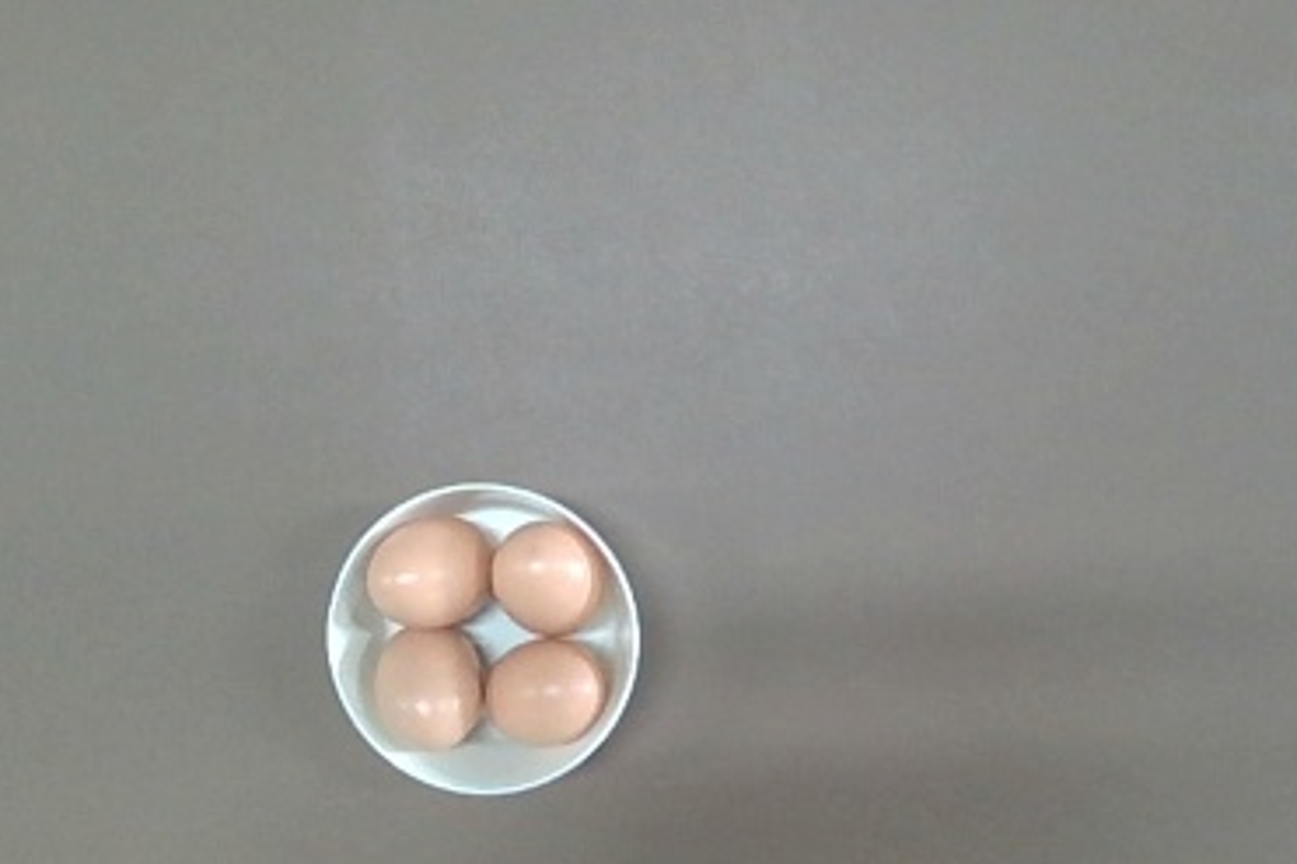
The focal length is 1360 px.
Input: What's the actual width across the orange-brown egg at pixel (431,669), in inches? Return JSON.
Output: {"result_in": 1.6}
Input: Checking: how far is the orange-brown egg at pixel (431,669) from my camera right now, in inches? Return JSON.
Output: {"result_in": 20.3}
